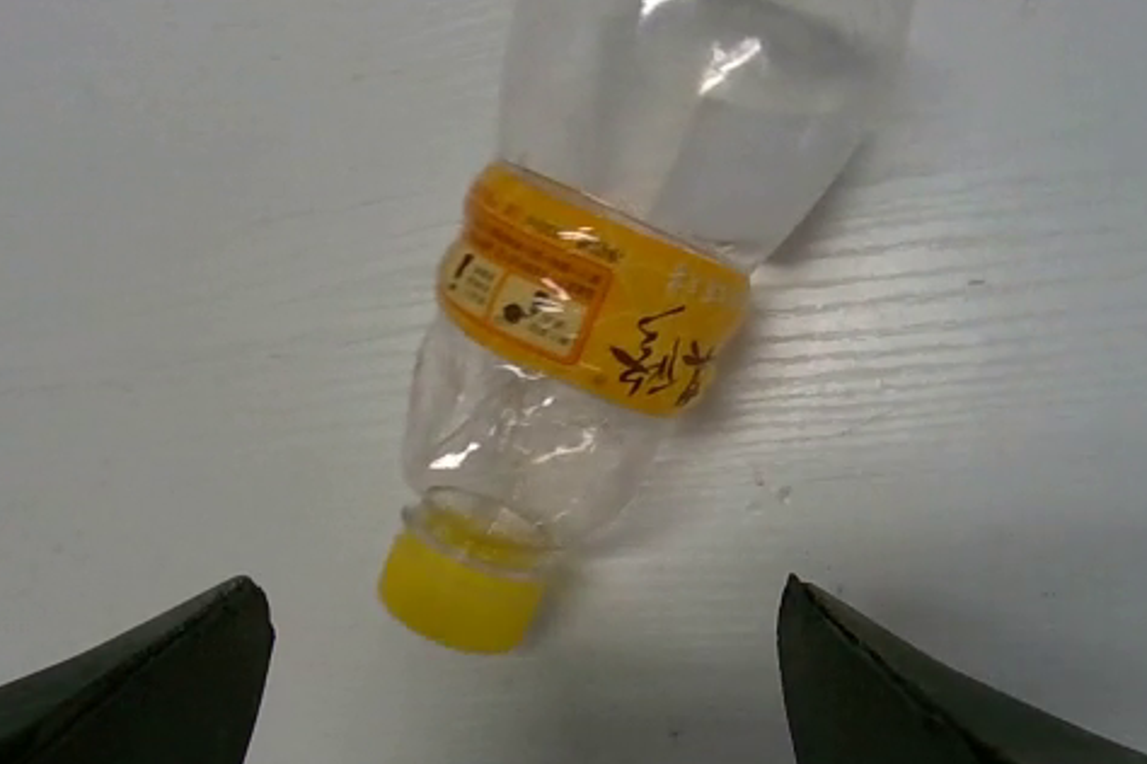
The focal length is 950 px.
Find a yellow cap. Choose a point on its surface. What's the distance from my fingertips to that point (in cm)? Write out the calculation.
Where the fingertips would meet: at (521, 606), depth ≈ 14.9 cm
Yellow cap: at (456, 595), depth ≈ 18.9 cm
Ahead = object depth - fingertip depth = 18.9 - 14.9 = 4.0 cm
Right of the fingertips ≈ -1.5 cm
Down from the fingertips ≈ 0.2 cm
Total distance = sqrt(ahead^2 + right^2 + down^2) = sqrt(4.0^2 + (-1.5)^2 + 0.2^2) = 4.3 cm
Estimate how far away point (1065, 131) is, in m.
0.19
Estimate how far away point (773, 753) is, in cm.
20.7
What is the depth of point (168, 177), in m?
0.24
